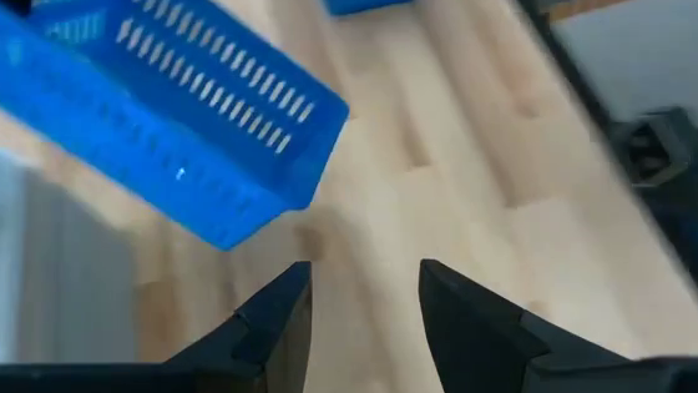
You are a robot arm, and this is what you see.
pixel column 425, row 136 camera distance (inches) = 13.7
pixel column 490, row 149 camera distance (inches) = 13.4
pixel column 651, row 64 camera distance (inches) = 53.3
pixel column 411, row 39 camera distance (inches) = 15.3
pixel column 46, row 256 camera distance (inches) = 8.8
